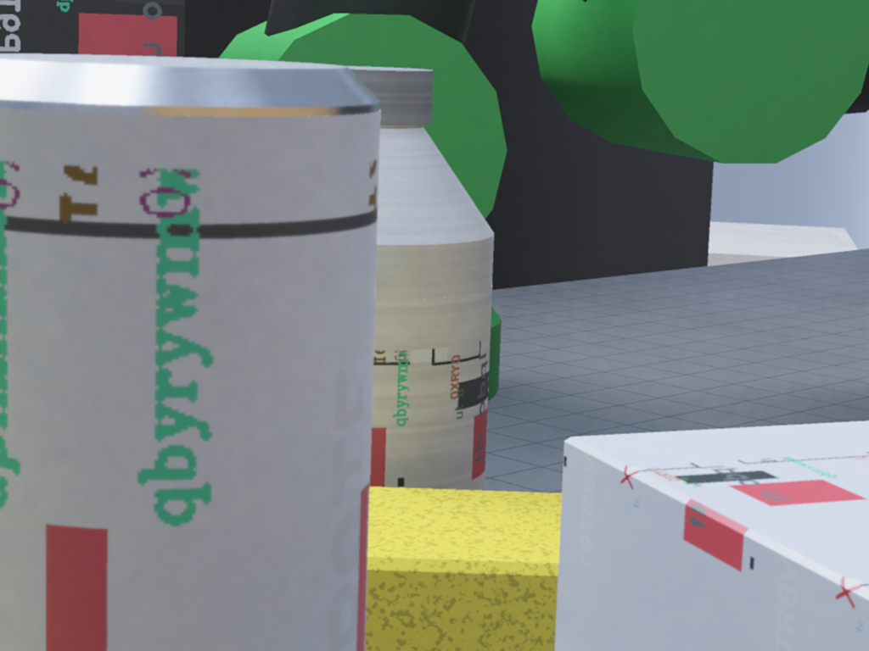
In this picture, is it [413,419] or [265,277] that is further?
[413,419]

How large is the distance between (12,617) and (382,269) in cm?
22.8

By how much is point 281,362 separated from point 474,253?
0.782ft

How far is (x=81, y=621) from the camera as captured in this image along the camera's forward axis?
0.20 meters

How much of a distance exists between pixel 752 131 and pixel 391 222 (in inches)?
10.60

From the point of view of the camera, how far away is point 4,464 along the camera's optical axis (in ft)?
0.67

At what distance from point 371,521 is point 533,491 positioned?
0.624 ft

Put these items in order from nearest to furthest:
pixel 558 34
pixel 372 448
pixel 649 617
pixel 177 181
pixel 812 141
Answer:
pixel 177 181, pixel 649 617, pixel 372 448, pixel 812 141, pixel 558 34

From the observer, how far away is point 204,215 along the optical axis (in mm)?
196

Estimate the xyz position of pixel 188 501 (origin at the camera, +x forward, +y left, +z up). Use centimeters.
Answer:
(20.1, 2.7, -1.9)

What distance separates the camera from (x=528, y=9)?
4.200ft

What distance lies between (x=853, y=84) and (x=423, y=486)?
30.7cm

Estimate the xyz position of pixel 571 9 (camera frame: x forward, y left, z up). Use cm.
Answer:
(70.2, -5.2, 12.1)

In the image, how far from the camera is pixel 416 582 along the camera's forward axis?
35.5 centimetres

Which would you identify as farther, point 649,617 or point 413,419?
point 413,419

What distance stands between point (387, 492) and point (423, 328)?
45 millimetres

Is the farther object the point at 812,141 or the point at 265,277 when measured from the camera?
the point at 812,141

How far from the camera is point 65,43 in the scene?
58.8 centimetres

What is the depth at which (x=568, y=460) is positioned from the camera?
286mm

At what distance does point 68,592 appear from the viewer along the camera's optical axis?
0.663 ft

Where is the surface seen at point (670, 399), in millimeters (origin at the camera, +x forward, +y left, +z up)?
(714, -92, -29)

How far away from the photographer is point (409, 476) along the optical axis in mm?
436

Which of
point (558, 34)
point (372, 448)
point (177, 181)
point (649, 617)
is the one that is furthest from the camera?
point (558, 34)
